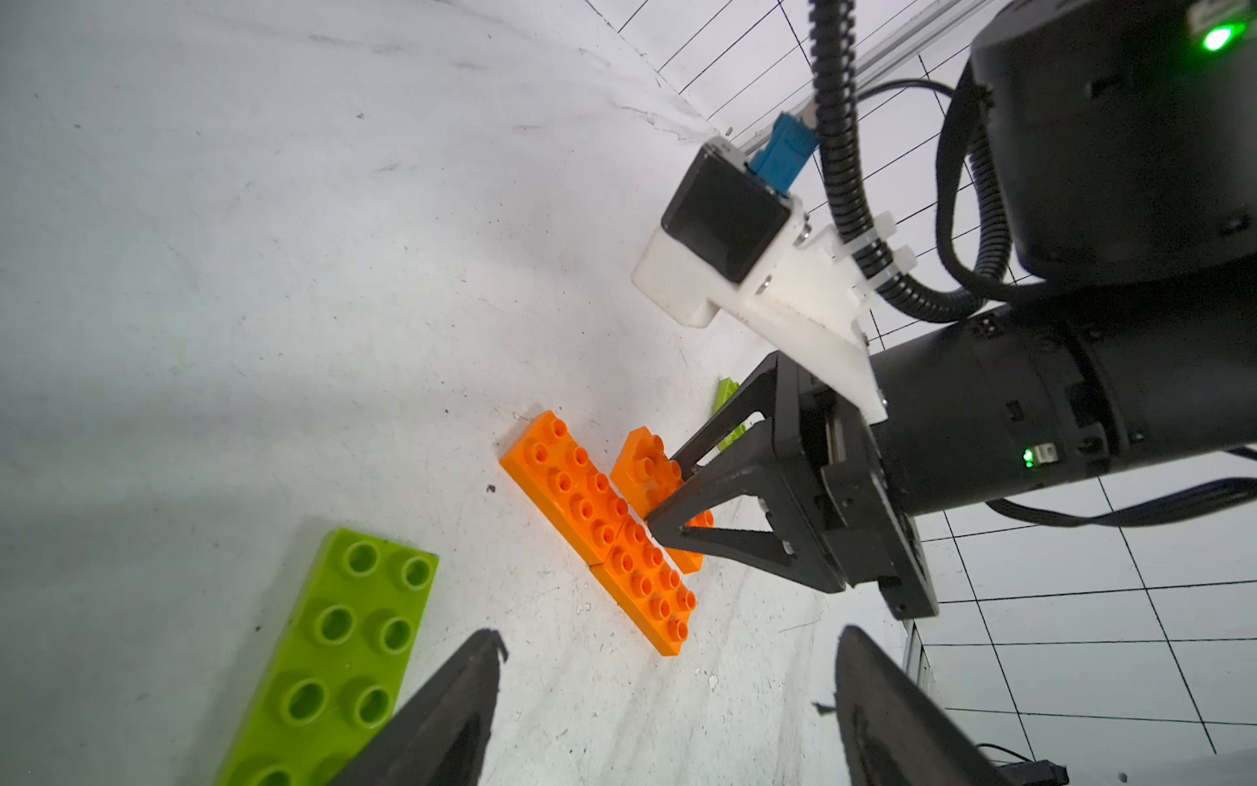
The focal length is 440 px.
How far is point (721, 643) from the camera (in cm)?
26.6
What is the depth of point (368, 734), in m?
0.12
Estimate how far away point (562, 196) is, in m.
0.28
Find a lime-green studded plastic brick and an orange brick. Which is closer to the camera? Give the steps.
Lime-green studded plastic brick: pixel (325, 699), depth ≈ 10.9 cm
Orange brick: pixel (552, 467), depth ≈ 19.2 cm
Compare the depths: 10.9 < 19.2
Closer to the camera: lime-green studded plastic brick
